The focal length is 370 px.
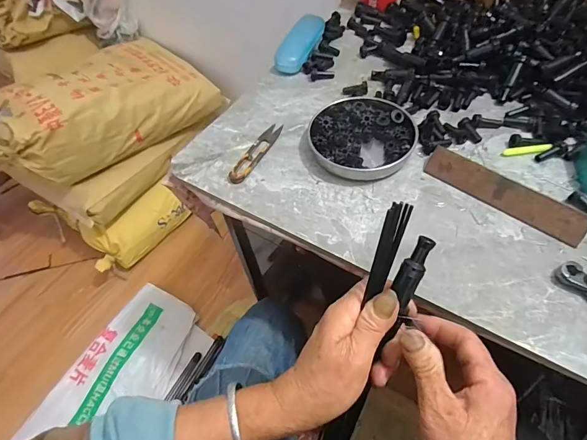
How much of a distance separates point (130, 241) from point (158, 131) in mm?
385

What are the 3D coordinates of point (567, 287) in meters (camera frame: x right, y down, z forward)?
(0.272, 0.067, 0.365)

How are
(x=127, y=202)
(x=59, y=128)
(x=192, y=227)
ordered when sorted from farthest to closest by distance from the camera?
(x=192, y=227) > (x=127, y=202) > (x=59, y=128)

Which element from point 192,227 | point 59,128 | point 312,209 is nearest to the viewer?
point 312,209

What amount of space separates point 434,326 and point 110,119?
1.070 metres

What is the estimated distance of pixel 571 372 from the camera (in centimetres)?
32.9

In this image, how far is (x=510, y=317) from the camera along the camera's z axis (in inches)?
14.09

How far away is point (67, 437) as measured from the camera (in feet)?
0.916

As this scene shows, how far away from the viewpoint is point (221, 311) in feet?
4.064

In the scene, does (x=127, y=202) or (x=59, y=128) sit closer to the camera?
(x=59, y=128)

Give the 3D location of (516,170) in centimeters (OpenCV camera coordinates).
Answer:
(28.4, -6.4, 46.6)

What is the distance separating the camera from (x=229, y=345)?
590 mm

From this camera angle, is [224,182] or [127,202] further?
[127,202]

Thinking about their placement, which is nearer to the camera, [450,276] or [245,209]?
[450,276]

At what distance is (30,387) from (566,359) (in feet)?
4.627

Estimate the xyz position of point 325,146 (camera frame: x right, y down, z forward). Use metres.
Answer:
(0.042, -0.097, 0.483)

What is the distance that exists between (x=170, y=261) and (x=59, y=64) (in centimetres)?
83.9

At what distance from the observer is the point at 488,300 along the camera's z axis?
36.9 cm

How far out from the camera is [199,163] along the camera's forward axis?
1.684 feet

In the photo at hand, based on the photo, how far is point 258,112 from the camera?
22.43 inches

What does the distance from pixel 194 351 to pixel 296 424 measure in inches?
37.69

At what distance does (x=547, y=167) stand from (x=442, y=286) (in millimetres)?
231

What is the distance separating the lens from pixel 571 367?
32.9 centimetres
